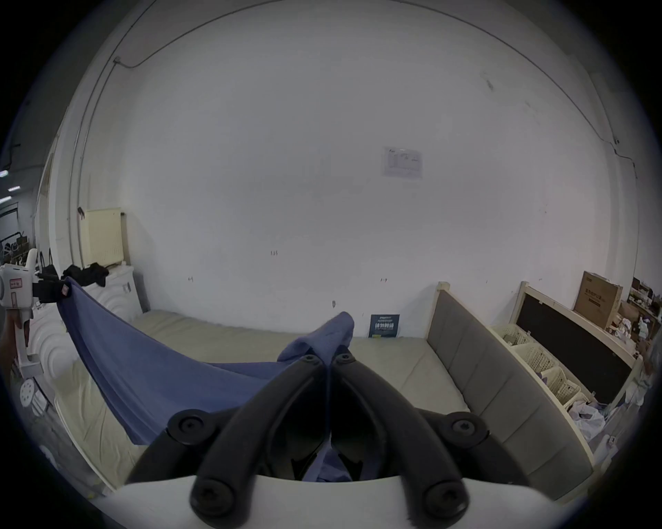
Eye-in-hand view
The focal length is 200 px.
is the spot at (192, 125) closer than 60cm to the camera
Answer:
no
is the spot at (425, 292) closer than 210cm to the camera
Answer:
yes
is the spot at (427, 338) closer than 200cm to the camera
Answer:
yes
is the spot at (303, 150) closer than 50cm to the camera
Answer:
no
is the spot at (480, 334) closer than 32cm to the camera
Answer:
no
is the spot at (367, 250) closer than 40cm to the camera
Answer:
no
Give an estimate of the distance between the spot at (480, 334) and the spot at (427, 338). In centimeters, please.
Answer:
Close to 49.8cm.
